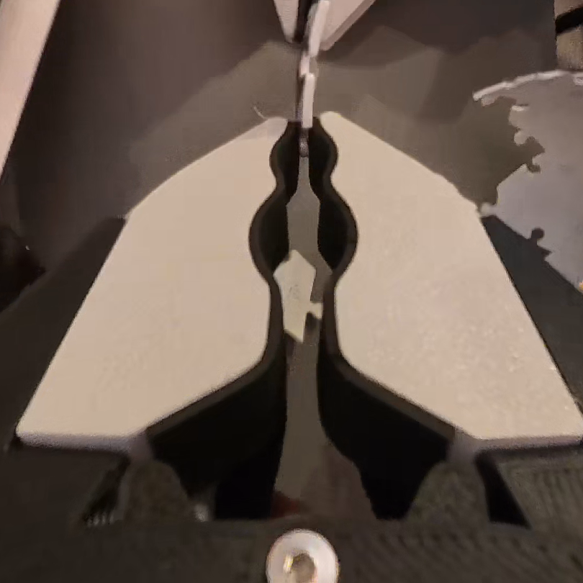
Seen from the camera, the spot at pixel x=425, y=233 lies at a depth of 91 mm.
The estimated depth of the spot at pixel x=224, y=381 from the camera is 73 mm.
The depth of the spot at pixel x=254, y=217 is 94 mm.
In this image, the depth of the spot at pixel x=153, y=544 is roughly 57 mm.
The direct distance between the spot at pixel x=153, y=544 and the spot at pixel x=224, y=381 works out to 20 mm.
